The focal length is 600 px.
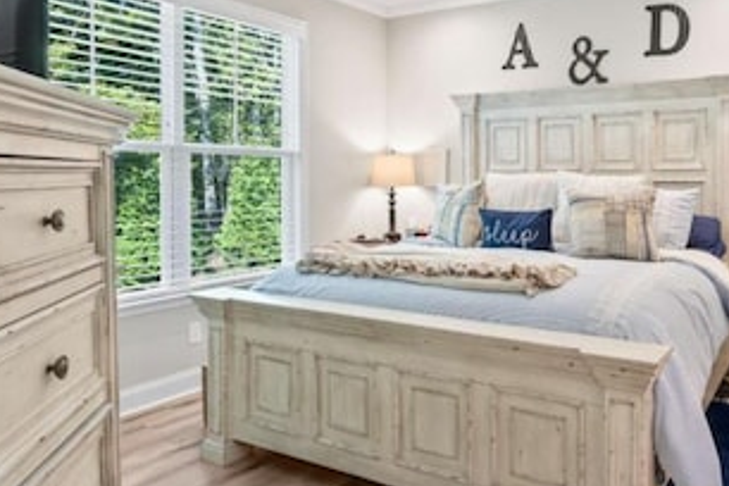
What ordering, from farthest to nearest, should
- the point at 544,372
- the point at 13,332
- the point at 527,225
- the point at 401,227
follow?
the point at 401,227
the point at 527,225
the point at 544,372
the point at 13,332

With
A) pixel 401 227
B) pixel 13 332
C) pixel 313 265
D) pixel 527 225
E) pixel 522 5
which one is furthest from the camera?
pixel 401 227

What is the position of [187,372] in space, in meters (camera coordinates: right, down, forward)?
(-0.95, 0.72, 3.88)

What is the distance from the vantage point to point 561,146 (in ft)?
13.2

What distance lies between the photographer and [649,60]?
361cm

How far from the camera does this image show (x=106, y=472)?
126 cm

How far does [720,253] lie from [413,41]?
2969 millimetres

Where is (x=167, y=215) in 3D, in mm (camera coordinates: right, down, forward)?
(-1069, -189, 3796)

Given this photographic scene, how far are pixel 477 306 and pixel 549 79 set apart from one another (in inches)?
102

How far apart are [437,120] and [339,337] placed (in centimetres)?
282

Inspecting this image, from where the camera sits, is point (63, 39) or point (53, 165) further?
point (63, 39)

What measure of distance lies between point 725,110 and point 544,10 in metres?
1.54

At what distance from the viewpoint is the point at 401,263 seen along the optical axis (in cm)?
257

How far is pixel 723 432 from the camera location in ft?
8.83

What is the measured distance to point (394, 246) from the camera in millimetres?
3351

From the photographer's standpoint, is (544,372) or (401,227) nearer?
(544,372)

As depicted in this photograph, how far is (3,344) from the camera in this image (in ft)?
2.88

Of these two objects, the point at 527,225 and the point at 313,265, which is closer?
the point at 313,265

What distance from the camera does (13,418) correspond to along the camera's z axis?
0.91 metres

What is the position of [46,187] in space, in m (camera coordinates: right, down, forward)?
(-0.44, -0.09, 0.99)

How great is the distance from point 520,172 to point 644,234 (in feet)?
4.69

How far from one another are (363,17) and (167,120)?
191 cm

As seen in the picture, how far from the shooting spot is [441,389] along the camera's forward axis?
216cm
